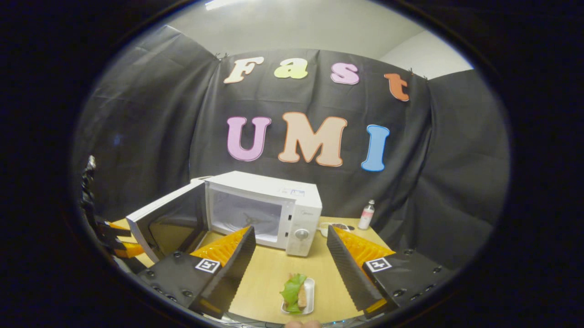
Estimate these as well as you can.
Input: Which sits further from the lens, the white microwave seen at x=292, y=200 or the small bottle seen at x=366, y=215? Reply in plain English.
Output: I think the small bottle.
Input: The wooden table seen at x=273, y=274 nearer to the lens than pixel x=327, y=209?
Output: yes
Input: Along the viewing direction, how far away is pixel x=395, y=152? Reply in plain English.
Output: About 29.4 inches.
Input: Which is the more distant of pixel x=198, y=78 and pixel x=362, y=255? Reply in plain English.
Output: pixel x=198, y=78
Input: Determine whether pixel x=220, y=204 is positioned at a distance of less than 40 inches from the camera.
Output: yes
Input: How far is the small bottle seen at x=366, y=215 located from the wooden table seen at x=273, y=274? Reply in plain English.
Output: About 22.3 inches, straight-line.
